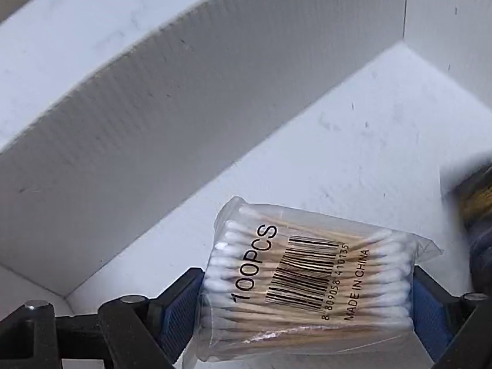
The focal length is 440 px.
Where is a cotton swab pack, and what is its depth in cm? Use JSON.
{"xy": [297, 281], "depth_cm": 13.7}
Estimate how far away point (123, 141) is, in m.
0.18
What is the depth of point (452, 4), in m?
0.22
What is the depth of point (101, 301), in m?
0.21
